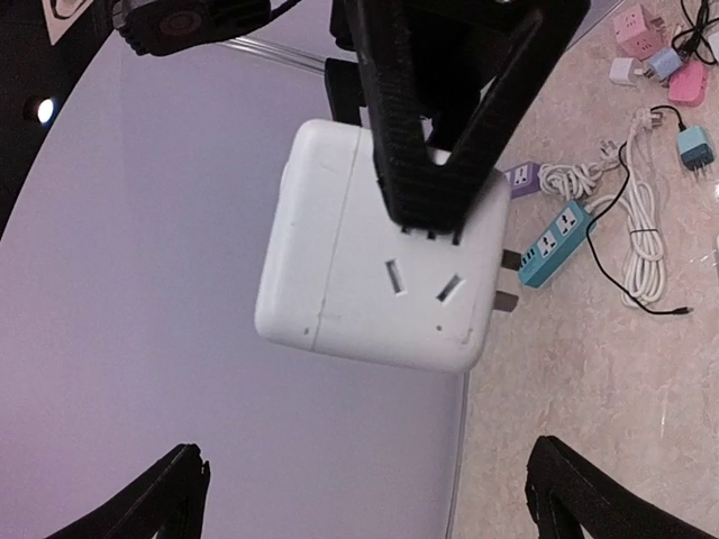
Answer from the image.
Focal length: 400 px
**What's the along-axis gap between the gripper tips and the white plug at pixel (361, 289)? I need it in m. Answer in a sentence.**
The along-axis distance from the fingertips to the white plug at pixel (361, 289) works out to 0.018 m.

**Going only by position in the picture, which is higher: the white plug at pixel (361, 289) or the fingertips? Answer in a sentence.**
The white plug at pixel (361, 289) is higher in the picture.

